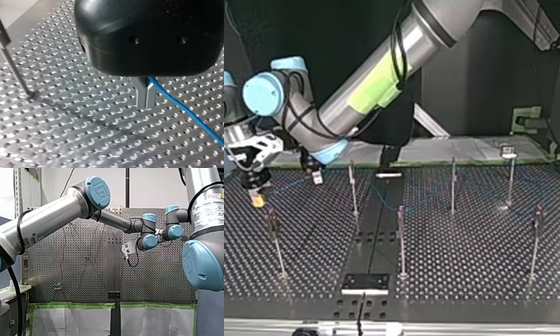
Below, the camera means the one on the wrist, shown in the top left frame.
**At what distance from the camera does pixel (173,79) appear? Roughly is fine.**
approximately 0.36 meters

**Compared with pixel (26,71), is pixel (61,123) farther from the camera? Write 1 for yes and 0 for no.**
0

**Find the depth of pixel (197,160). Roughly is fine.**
approximately 0.27 meters

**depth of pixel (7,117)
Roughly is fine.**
approximately 0.32 meters

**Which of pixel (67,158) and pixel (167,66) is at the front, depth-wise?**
pixel (167,66)

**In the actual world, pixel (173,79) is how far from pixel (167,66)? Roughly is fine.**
approximately 0.27 meters

